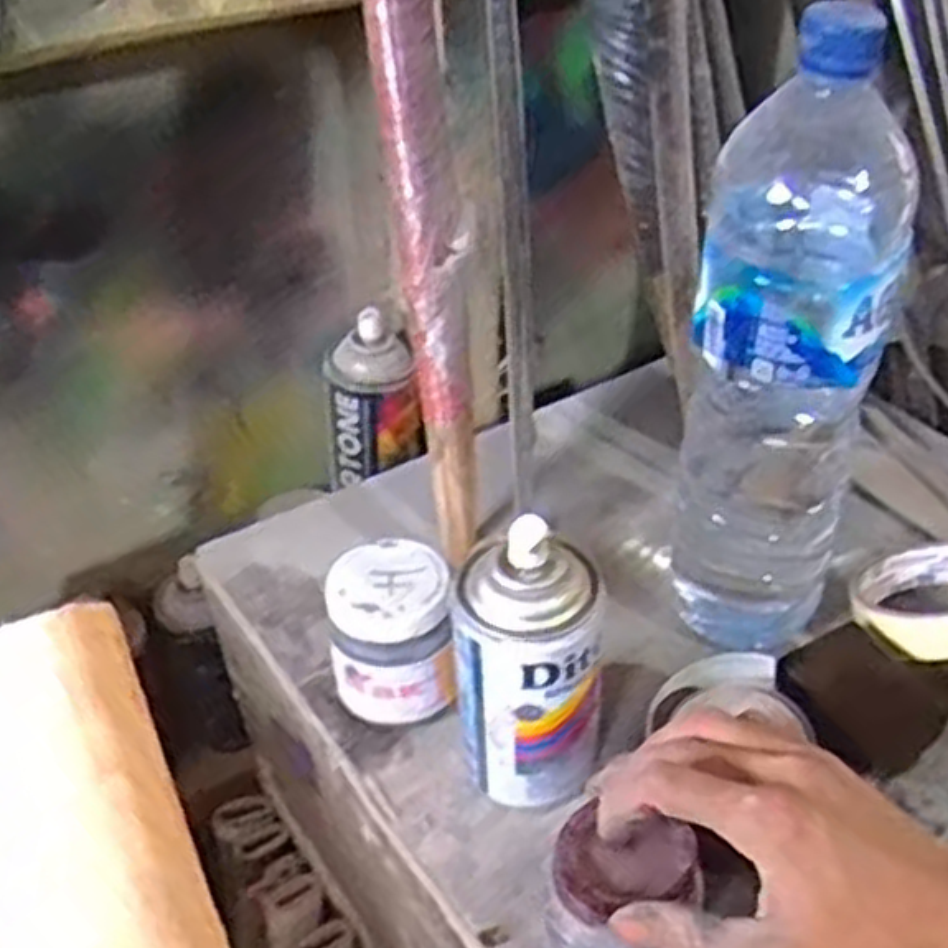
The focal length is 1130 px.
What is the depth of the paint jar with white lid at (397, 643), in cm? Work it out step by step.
Edge pixels: (388, 538), (388, 727)
Real span: about 9.2 cm
Apparent span = 727 - 538 = 189 px
Distance from the camera = focal length * real span / apparent span = 1130 * 9.2 / 189 = 55.0 cm
